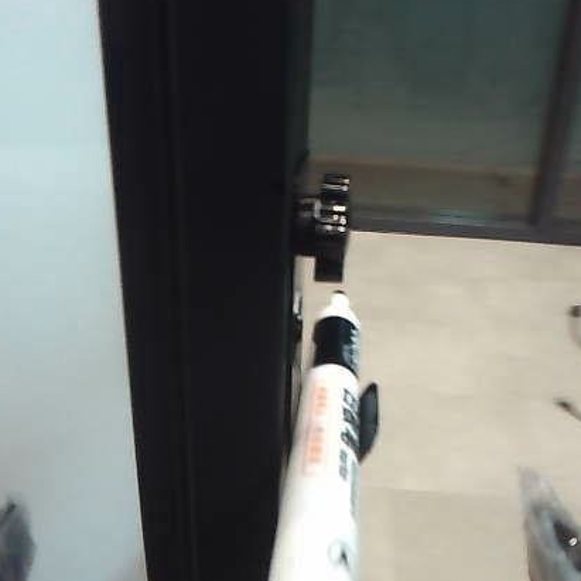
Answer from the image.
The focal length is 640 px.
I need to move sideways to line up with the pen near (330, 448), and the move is 0.7 cm to the right.
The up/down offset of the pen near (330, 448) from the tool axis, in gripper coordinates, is 2.5 cm down.
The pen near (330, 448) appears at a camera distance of 13.8 cm.
